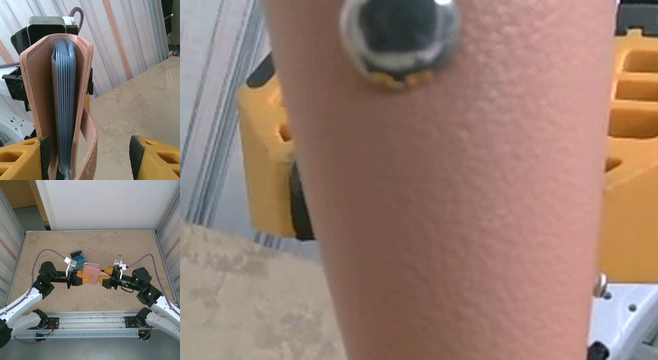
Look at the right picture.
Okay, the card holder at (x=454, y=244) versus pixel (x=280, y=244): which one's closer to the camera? card holder at (x=454, y=244)
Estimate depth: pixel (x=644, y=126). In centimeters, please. 14.3
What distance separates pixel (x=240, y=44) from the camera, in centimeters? 70.9
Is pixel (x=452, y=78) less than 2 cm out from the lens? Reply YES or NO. NO
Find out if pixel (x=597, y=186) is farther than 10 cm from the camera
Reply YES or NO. NO
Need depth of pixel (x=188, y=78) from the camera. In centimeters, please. 72.2
